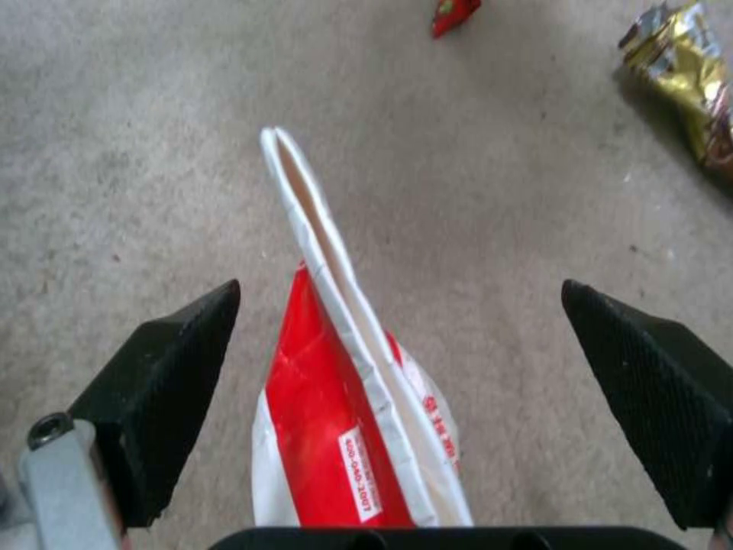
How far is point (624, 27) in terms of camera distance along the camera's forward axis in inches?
13.73

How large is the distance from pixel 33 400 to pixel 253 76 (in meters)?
0.218

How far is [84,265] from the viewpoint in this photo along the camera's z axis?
232mm

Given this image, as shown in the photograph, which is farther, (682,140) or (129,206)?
(682,140)

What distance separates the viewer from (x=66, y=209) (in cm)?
24.4

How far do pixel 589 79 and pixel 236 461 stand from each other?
1.171 ft

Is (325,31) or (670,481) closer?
(670,481)

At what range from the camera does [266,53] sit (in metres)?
0.309

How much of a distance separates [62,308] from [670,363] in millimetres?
287

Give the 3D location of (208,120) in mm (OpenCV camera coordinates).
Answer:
(-119, -89, 280)

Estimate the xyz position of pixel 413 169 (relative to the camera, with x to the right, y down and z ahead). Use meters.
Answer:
(0.035, -0.059, 0.275)

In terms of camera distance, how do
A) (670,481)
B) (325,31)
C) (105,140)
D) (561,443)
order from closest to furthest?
(670,481) → (561,443) → (105,140) → (325,31)

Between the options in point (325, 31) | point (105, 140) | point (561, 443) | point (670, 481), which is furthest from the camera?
point (325, 31)

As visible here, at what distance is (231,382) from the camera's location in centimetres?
21.4

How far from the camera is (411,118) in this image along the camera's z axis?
0.966 ft

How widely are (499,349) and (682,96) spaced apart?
21.6 cm

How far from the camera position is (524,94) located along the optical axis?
31.1 centimetres

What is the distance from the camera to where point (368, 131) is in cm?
28.7

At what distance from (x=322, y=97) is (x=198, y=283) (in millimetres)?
146

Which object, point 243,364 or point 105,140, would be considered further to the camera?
point 105,140

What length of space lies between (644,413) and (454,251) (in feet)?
0.541

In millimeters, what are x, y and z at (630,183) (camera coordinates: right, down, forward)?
(204, -53, 282)

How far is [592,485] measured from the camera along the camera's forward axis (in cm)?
20.2
